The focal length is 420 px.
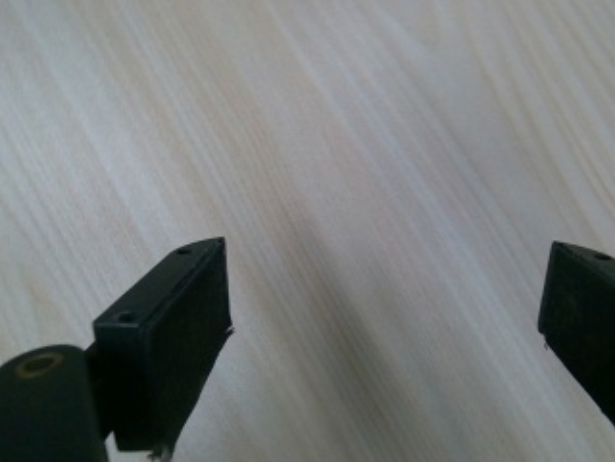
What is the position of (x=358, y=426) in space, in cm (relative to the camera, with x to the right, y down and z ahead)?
(1.8, 7.0, 14.8)

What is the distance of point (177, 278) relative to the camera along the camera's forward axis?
0.259 feet

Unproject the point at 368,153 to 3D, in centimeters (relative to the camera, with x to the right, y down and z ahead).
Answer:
(2.3, -2.9, 15.6)

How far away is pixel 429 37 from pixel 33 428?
16.8cm

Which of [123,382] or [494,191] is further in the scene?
[494,191]

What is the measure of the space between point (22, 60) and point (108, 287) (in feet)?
0.282

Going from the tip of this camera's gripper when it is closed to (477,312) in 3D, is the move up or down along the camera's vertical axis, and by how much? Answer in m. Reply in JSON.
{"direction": "down", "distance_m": 0.024}

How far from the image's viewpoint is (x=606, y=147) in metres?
0.160

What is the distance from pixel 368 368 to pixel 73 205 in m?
0.118

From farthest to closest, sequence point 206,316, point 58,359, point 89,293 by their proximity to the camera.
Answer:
point 89,293
point 206,316
point 58,359

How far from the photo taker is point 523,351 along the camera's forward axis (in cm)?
15.2

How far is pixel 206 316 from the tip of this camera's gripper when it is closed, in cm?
4.7

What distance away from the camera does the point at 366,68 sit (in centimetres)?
15.9

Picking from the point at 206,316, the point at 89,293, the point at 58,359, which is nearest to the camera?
the point at 58,359

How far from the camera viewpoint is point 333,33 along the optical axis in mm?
160

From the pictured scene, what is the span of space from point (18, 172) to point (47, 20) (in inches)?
2.19

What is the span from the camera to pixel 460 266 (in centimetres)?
15.4

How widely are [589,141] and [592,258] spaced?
0.351 ft

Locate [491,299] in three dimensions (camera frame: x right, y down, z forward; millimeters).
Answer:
(70, 26, 153)

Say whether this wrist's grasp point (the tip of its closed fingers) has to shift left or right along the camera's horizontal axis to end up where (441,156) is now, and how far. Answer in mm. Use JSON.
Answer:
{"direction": "right", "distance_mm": 33}

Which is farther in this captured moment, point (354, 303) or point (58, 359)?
point (354, 303)

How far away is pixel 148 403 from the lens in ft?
0.222

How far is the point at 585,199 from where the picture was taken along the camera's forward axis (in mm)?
158

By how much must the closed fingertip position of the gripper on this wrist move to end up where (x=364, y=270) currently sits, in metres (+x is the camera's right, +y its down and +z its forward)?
(0.002, 0.008, 0.042)

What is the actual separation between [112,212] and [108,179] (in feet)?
0.038

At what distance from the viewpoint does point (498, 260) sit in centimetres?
15.5

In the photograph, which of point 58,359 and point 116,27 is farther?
point 116,27
